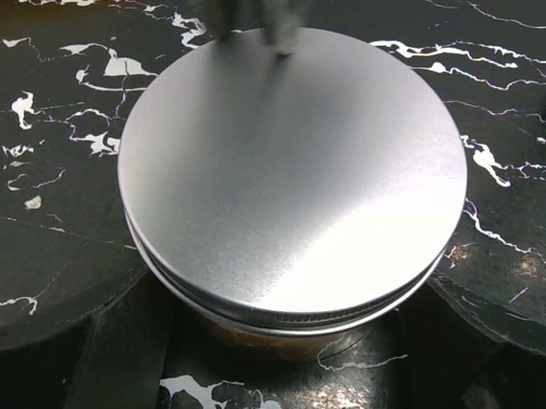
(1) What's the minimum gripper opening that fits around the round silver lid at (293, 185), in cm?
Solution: 7.9 centimetres
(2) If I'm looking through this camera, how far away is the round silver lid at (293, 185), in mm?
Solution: 94 millimetres
